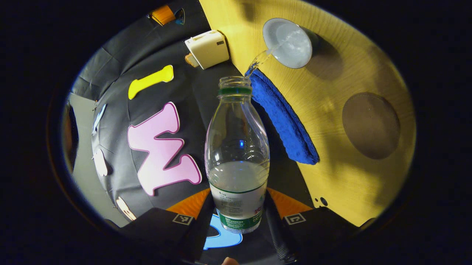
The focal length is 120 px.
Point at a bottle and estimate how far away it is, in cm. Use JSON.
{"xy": [236, 154], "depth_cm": 8.8}
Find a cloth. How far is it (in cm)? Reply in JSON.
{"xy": [284, 117], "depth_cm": 27.2}
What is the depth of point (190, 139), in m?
0.39
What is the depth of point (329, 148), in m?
0.17
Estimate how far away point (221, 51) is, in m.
0.41
